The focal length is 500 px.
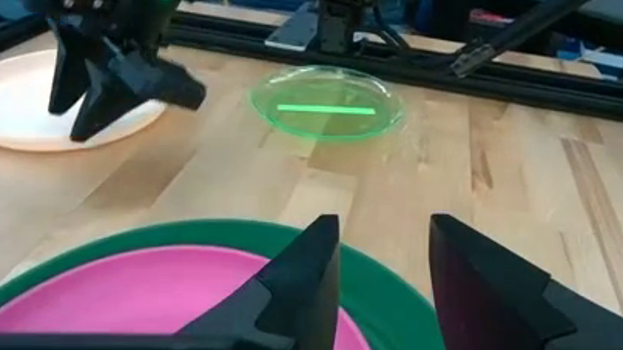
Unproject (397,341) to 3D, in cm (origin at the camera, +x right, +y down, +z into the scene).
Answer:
(4.3, 8.4, 25.5)

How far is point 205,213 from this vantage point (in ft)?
1.23

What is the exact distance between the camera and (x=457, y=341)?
0.09m

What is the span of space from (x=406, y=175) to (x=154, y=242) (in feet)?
0.75

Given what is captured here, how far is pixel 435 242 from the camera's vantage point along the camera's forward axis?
9.9cm

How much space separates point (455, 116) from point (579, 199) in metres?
0.16

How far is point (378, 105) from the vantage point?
1.737 ft

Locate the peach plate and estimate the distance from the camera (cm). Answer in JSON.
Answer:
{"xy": [10, 113], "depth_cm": 46.8}

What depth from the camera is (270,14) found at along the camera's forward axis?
70.3 cm

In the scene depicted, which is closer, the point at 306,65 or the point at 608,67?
the point at 306,65

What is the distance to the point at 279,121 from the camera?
48.8cm

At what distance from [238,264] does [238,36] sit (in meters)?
0.42

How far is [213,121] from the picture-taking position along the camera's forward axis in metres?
0.48

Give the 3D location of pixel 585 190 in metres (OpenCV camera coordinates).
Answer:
(0.242, 0.014, 0.429)

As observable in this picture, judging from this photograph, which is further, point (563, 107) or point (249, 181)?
point (563, 107)

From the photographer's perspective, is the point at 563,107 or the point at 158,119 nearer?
the point at 158,119

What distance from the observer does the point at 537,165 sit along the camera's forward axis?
0.46 metres

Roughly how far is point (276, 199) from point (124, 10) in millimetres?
174
